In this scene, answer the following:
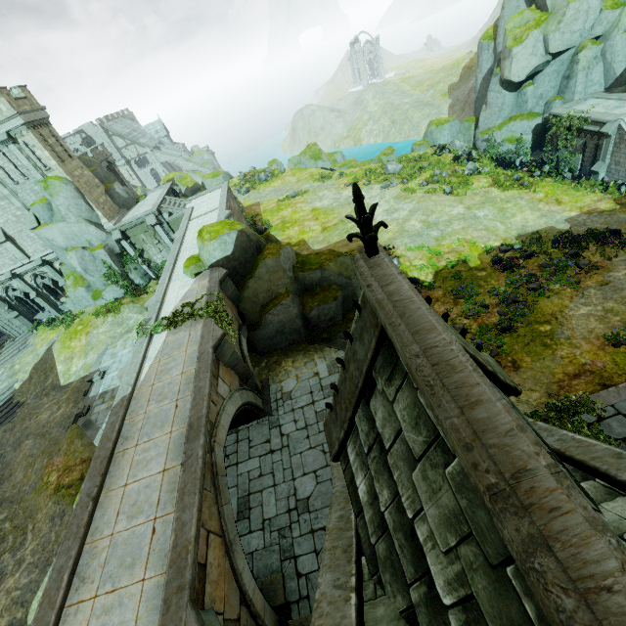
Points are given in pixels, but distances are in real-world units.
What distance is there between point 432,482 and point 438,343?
4.30 ft

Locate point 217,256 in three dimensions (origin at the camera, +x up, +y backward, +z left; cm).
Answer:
(315, -1752, 534)

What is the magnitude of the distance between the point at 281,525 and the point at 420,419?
445 inches

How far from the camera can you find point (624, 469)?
4090 millimetres

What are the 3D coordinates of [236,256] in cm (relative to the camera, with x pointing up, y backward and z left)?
(320, -1780, 437)

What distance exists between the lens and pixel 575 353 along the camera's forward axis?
45.1 ft

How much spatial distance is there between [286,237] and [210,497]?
23492 mm

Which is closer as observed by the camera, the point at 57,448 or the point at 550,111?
the point at 57,448

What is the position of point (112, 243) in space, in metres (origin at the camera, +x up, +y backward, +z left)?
(6.30, -28.19, 18.01)

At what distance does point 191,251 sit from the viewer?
21484mm

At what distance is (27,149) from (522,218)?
36981mm

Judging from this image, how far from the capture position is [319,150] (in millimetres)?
41125

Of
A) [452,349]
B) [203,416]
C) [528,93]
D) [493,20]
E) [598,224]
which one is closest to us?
[452,349]

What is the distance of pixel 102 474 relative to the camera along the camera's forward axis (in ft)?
32.2

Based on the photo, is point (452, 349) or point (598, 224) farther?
point (598, 224)

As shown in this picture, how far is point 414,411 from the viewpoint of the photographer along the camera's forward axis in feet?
10.4

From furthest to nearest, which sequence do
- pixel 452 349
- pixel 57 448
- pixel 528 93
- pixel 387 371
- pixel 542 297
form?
1. pixel 528 93
2. pixel 57 448
3. pixel 542 297
4. pixel 387 371
5. pixel 452 349

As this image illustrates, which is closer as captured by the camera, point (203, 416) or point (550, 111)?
point (203, 416)

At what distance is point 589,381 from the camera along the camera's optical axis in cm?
1253

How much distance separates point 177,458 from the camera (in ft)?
31.4

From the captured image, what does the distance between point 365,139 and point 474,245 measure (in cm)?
5400

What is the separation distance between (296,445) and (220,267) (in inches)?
405

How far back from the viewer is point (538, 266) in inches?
709
